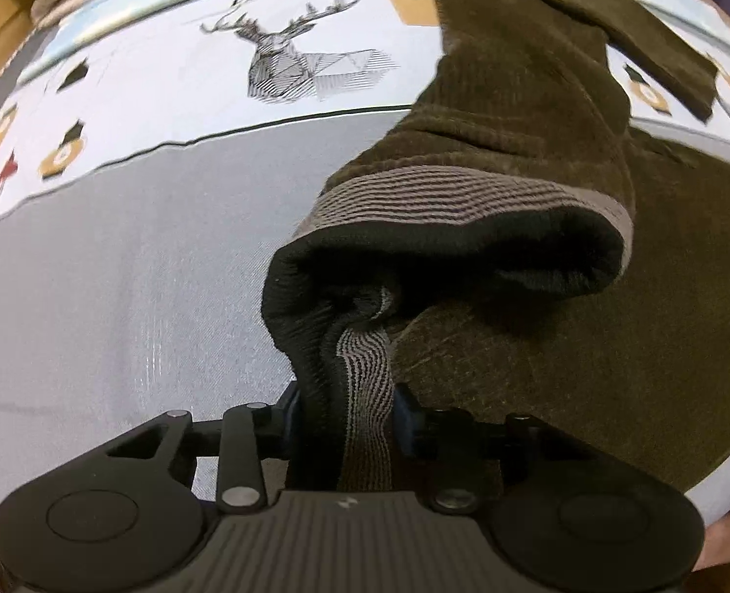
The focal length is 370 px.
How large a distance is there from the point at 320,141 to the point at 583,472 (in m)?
0.238

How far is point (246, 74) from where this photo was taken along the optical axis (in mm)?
263

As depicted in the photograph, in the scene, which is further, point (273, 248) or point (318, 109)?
point (318, 109)

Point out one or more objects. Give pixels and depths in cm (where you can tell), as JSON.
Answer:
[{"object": "bed", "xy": [116, 294], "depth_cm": 20.2}, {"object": "bunched striped waistband", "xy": [365, 392]}, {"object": "deer drawing", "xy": [302, 69], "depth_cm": 26.1}]

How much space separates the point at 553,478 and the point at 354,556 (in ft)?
0.144

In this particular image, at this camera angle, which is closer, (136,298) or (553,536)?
(553,536)

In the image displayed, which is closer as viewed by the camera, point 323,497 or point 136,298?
point 323,497

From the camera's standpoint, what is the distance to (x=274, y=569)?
42 millimetres

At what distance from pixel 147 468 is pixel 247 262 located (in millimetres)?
158

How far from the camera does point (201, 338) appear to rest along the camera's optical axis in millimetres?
192

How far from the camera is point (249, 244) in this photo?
209mm

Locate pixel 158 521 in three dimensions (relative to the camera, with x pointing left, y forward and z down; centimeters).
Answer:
(3.5, 4.6, 3.9)

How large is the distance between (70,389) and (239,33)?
36.1 cm

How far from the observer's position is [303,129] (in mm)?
238

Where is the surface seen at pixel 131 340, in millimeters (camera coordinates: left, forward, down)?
(145, 193, 27)

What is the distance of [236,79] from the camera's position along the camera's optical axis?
26.1 cm

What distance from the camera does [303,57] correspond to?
267mm

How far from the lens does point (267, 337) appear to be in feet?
0.626
